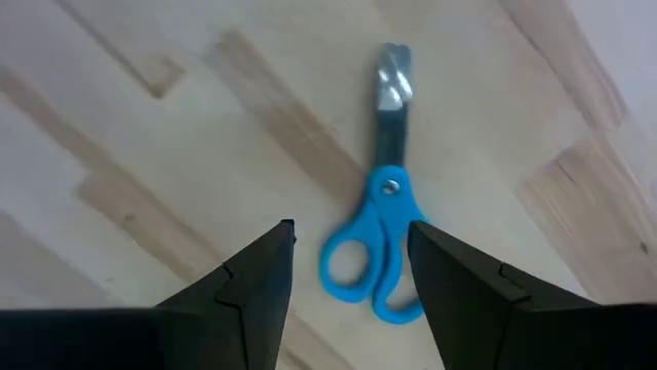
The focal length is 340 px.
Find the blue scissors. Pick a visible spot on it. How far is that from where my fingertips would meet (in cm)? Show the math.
Where the fingertips would meet: pixel (359, 240), depth ≈ 10.9 cm
Blue scissors: pixel (379, 245), depth ≈ 14.8 cm
Forward = object depth − fingertip depth = 14.8 − 10.9 = 3.9 cm
Right of the fingertips ≈ 1.3 cm
Down from the fingertips ≈ 0.9 cm
Distance = √(forward² + right² + down²) = √(3.9² + 1.3² + 0.9²) = 4.2 cm
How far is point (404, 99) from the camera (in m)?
0.14
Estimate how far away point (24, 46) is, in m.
0.13
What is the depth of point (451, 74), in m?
0.13
